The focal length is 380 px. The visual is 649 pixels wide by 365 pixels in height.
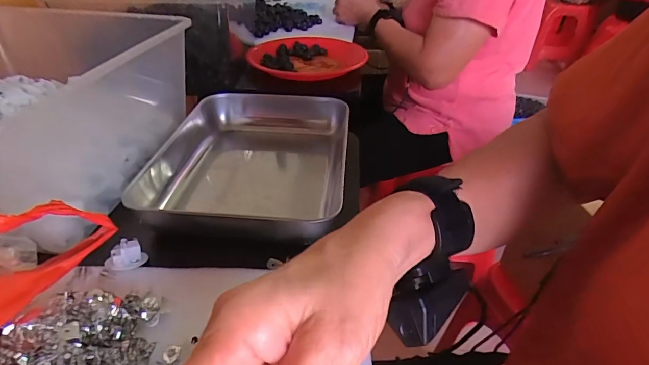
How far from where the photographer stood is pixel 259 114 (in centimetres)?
51.9

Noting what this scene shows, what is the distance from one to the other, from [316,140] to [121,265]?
30.6cm

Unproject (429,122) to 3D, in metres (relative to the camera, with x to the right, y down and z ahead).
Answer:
(0.259, -0.148, 0.930)

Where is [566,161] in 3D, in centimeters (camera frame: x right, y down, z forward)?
(16.5, -1.4, 25.9)

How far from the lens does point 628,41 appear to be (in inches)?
9.83

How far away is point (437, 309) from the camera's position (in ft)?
0.768

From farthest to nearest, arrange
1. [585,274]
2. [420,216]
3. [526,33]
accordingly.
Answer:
[526,33] → [585,274] → [420,216]

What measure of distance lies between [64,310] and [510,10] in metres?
0.850

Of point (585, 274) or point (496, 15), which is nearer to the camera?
point (585, 274)

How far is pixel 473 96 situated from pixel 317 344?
2.901 ft

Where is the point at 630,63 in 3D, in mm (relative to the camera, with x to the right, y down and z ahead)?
(188, -73, 232)

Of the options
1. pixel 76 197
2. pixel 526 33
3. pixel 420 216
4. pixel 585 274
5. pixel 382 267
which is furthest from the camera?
pixel 526 33

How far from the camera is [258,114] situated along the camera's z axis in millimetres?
518

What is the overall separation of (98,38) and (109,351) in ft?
1.516

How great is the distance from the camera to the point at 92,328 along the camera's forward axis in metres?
0.251

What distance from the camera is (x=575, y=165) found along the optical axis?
0.253 m

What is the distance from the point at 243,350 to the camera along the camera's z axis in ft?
0.475

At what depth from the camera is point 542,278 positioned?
0.546m

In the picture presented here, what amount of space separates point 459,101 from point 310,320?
86.7cm

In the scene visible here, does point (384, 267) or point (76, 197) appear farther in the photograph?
point (76, 197)

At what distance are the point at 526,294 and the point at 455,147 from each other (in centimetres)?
49.4

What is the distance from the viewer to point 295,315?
0.505 ft

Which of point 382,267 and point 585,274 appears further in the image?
point 585,274
